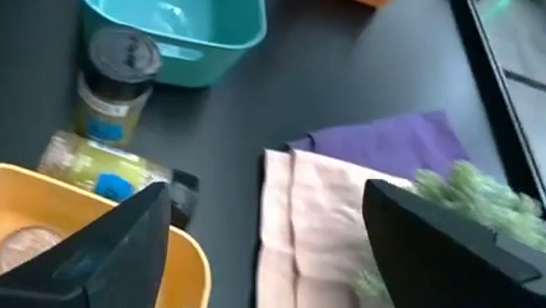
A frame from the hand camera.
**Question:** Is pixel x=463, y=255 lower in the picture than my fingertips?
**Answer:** Yes

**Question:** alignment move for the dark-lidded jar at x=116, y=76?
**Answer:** Left by 72 millimeters, then up by 2 millimeters

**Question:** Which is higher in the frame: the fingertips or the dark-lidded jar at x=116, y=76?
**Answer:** The dark-lidded jar at x=116, y=76

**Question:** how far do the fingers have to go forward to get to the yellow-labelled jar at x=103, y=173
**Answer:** 146 millimeters

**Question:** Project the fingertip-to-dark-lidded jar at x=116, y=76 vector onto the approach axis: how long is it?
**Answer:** 136 millimeters

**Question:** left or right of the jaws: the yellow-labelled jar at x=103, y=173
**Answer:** Left

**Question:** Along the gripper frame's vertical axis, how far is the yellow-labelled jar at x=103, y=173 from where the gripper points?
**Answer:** Down by 64 millimeters

